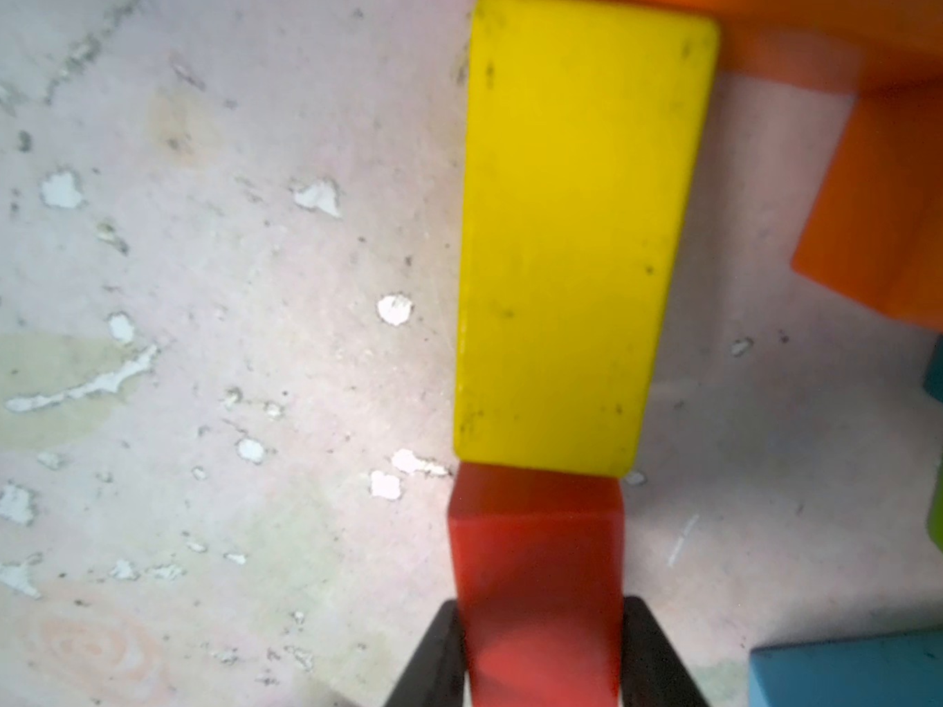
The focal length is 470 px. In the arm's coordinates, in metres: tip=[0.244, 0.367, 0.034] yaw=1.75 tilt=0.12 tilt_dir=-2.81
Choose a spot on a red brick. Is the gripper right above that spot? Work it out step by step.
Red brick: pixel (536, 567)
Where the gripper would land: (529, 612)
Offset right in the image ≈ 0.001 m
Offset up in the image ≈ 0.021 m
Image right, in the arm's axes = (cos(yaw), sin(yaw)) = (cos(1.75), sin(1.75)) = (-0.178, 0.984)
Image up, in the arm's axes = (-sin(yaw), cos(yaw)) = (-0.984, -0.178)
Move = offset right × image right + offset up × image up = 0.001 × (-0.178, 0.984) + 0.021 × (-0.984, -0.178) = (-0.021, -0.003) m
Target = tip + move = (0.244, 0.367) + (-0.021, -0.003) = (0.223, 0.364) m
Distance to move = √((-0.021)² + (-0.003)²) = 0.021 m
Lined up (within 0.02 m)? 0.021 ≥ 0.02, so no
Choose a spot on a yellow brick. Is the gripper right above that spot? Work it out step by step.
Yellow brick: pixel (580, 230)
Where the gripper would land: (529, 612)
Offset right in the image ≈ 0.006 m
Offset up in the image ≈ 0.073 m
Image right, in the arm's axes = (cos(yaw), sin(yaw)) = (cos(1.75), sin(1.75)) = (-0.178, 0.984)
Image up, in the arm's axes = (-sin(yaw), cos(yaw)) = (-0.984, -0.178)
Move = offset right × image right + offset up × image up = 0.006 × (-0.178, 0.984) + 0.073 × (-0.984, -0.178) = (-0.073, -0.007) m
Target = tip + move = (0.244, 0.367) + (-0.073, -0.007) = (0.171, 0.360) m
Distance to move = √((-0.073)² + (-0.007)²) = 0.073 m
Lined up (within 0.02 m)? 0.073 ≥ 0.02, so no
